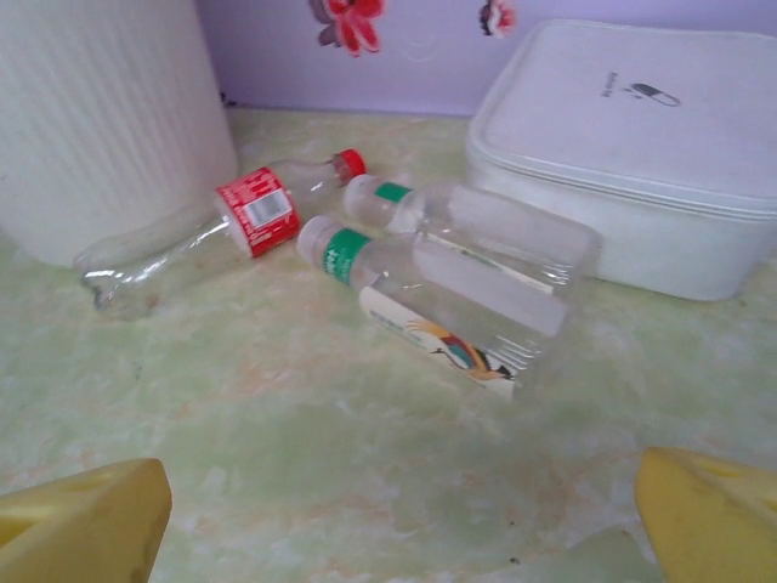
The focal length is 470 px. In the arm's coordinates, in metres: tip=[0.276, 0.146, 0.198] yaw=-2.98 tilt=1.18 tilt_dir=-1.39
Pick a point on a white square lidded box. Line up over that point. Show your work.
White square lidded box: pixel (633, 134)
Going straight down, the gripper lands: below the image
Gap right in the image ≈ 0.166 m
Gap up in the image ≈ 0.271 m
Image right, in the arm's axes = (cos(yaw), sin(yaw)) = (cos(-2.98), sin(-2.98)) = (-0.987, -0.161)
Image up, in the arm's axes = (-sin(yaw), cos(yaw)) = (0.161, -0.987)
Move = gap right * image right + gap up * image up = 0.166 * (-0.987, -0.161) + 0.271 * (0.161, -0.987) = (-0.120, -0.294) m
Goal = tip + move = (0.276, 0.146) + (-0.120, -0.294) = (0.156, -0.148) m
Length of the move = sqrt((-0.120)^2 + (-0.294)^2) = 0.318 m
Lined up before moving (within 0.02 m)? 0.318 >= 0.02, so no
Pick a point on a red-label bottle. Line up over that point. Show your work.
Red-label bottle: pixel (237, 218)
Going straight down, the gripper lands: below the image
Gap right in the image ≈ -0.129 m
Gap up in the image ≈ 0.254 m
Image right, in the arm's axes = (cos(yaw), sin(yaw)) = (cos(-2.98), sin(-2.98)) = (-0.987, -0.161)
Image up, in the arm's axes = (-sin(yaw), cos(yaw)) = (0.161, -0.987)
Move = gap right * image right + gap up * image up = -0.129 * (-0.987, -0.161) + 0.254 * (0.161, -0.987) = (0.168, -0.230) m
Goal = tip + move = (0.276, 0.146) + (0.168, -0.230) = (0.444, -0.084) m
Length of the move = sqrt(0.168^2 + (-0.230)^2) = 0.285 m
Lined up before moving (within 0.02 m)? 0.285 >= 0.02, so no
